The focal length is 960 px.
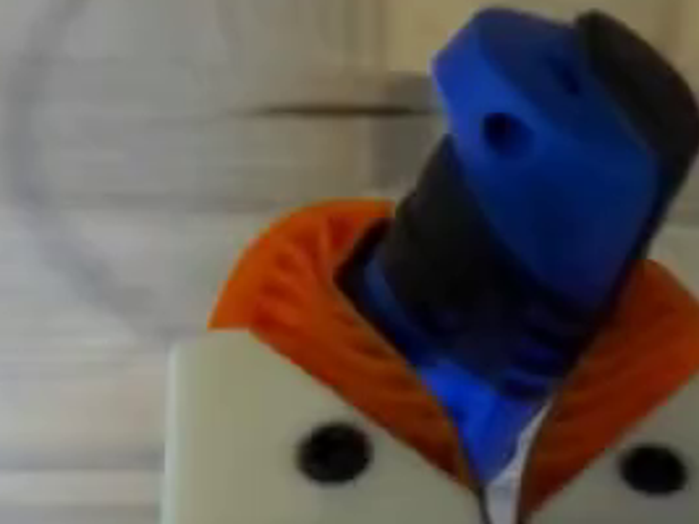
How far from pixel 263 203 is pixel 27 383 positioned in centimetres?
9.6

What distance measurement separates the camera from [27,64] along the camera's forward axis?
0.955ft

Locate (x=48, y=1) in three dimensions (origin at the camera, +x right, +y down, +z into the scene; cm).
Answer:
(-8.5, -7.5, 28.5)

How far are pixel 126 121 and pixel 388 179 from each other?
0.263 ft

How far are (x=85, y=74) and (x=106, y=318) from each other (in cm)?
7.7

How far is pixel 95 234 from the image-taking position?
0.310 meters

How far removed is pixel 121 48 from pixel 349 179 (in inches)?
3.03

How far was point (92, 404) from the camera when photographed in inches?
12.97

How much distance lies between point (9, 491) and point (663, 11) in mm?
264

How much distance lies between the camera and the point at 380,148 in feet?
0.991

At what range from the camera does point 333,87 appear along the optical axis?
29.5 centimetres

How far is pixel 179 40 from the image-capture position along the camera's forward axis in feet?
0.949

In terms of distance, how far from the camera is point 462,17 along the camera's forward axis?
288mm

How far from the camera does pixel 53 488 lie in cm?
33.9

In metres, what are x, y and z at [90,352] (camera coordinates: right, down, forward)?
(-0.081, 0.028, 0.323)

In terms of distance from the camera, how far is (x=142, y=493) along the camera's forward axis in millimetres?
341

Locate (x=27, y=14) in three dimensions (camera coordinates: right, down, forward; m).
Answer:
(-0.091, -0.071, 0.286)

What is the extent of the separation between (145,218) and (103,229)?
0.013 meters
